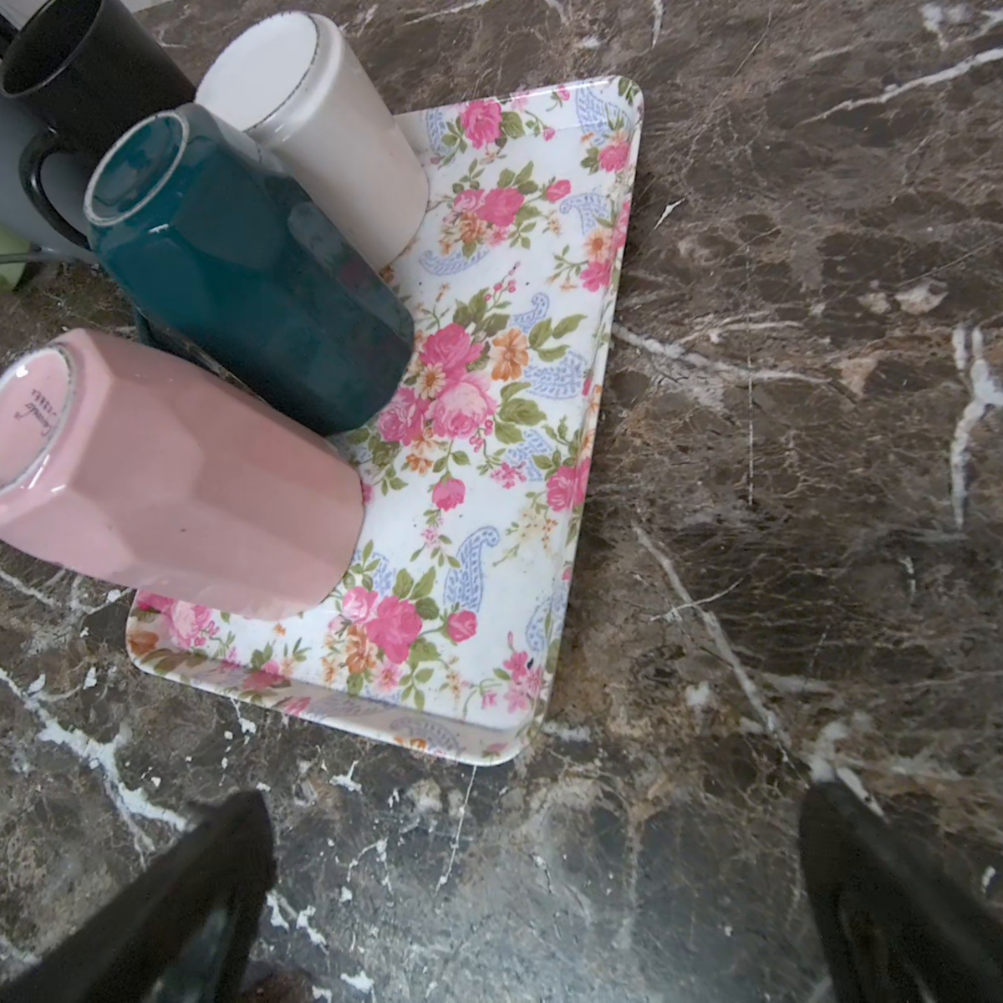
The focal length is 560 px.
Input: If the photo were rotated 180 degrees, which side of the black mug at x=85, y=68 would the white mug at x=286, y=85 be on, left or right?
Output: Left
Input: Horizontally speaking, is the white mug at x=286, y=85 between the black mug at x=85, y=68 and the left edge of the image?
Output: No
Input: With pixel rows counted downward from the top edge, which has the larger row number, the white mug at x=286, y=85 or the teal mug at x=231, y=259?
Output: The teal mug
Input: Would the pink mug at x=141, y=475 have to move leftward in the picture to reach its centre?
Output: No
